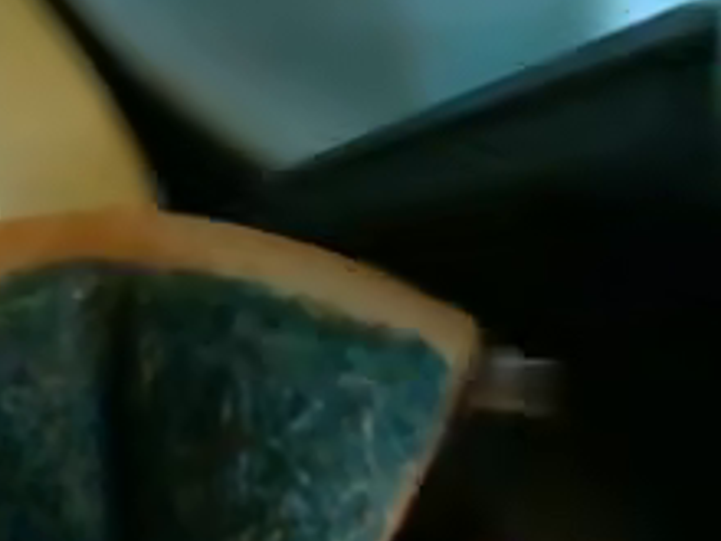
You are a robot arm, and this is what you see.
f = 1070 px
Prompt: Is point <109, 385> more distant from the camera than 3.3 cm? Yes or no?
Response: Yes

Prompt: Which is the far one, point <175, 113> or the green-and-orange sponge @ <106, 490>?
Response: point <175, 113>

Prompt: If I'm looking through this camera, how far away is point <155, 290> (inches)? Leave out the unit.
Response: 3.3

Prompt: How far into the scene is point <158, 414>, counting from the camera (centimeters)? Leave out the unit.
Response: 8.1

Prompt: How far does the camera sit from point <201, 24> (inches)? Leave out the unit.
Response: 5.7

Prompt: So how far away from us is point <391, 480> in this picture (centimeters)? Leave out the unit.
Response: 8.9

